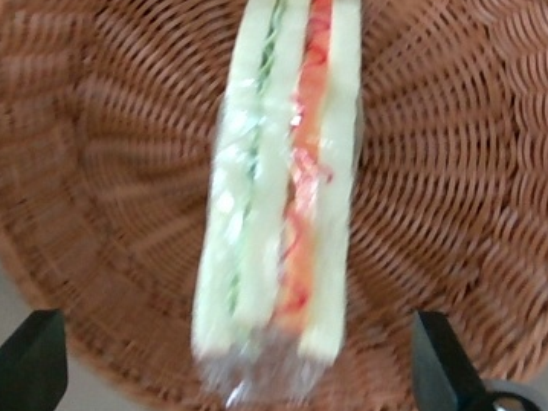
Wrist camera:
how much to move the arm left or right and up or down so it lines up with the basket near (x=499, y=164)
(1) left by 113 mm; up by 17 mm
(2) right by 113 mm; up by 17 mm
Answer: (2)
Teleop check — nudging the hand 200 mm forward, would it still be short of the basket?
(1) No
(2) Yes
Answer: (1)
